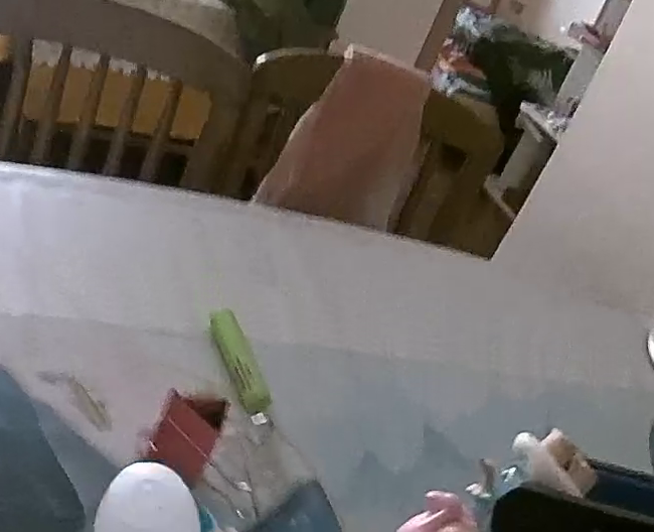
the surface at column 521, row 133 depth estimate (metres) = 3.60
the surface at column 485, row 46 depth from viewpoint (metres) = 3.64
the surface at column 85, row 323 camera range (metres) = 0.46
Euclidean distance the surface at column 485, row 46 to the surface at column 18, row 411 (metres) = 3.61
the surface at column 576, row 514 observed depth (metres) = 0.16
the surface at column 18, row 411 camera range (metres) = 0.38
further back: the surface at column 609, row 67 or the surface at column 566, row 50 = surface at column 566, row 50
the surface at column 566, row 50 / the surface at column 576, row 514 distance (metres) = 3.86
